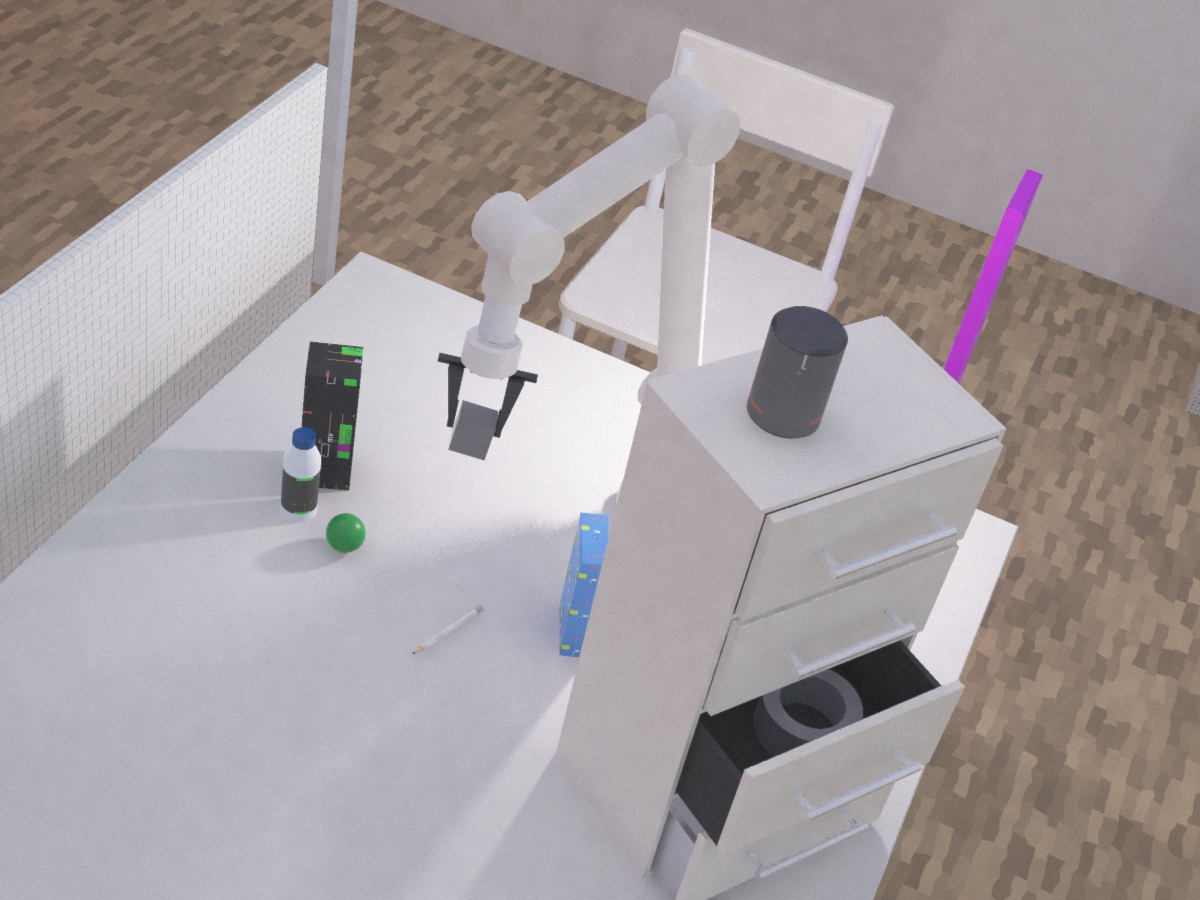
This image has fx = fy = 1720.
The distance from point <718, 639> to the can seen at <796, 371> is 28 centimetres.
The distance from the bottle seen at <300, 477> to the cube seen at <473, 430> is 31 centimetres.
The distance from the box seen at <333, 408> to point <905, 766> is 87 centimetres.
The distance from point <287, 864> to point <1011, 181> is 307 centimetres.
The distance from point <545, 289> to point <1001, 703> is 142 centimetres.
Measured from the camera, the can seen at <796, 371> is 160 centimetres away.
